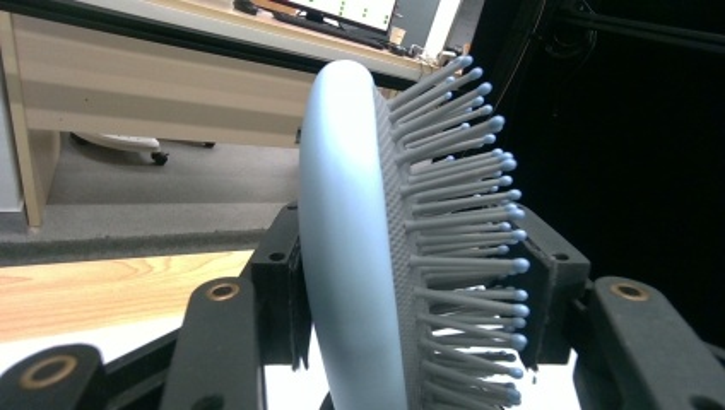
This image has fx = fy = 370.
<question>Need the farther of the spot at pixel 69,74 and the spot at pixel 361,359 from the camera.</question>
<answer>the spot at pixel 69,74</answer>
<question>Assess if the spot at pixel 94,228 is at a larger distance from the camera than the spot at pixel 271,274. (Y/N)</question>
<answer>Y</answer>
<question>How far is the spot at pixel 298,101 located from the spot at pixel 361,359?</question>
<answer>134.2 cm</answer>
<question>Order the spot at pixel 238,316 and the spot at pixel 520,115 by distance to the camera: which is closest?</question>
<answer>the spot at pixel 238,316</answer>
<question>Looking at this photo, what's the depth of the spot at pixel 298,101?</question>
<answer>132.9 cm</answer>
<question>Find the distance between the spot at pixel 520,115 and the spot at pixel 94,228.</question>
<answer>149.8 cm</answer>
